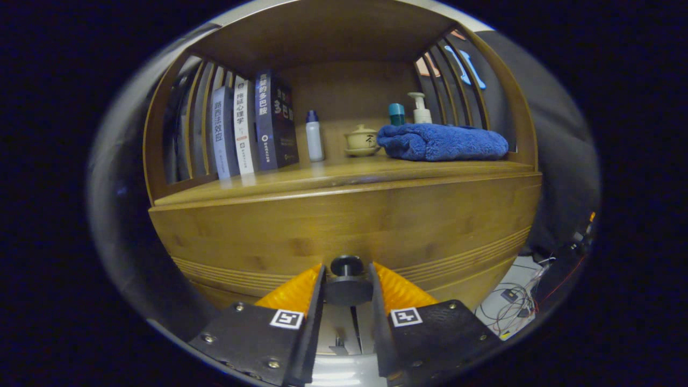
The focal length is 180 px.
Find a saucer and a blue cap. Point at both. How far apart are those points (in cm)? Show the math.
Saucer: at (368, 151), depth ~ 36.1 cm
Blue cap: at (395, 108), depth ~ 34.1 cm
Difference across the image ~ 13.8 cm
Depth difference = 36.1 - 34.1 = 2.0 cm
Straight-line distance = sqrt(difference across the image**2 + depth difference**2) = sqrt(13.8**2 + 2.0**2) = 13.9 cm
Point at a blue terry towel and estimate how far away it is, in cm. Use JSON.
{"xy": [414, 141], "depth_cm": 17.9}
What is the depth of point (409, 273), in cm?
14.2
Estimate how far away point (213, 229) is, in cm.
13.3
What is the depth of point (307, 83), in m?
0.39
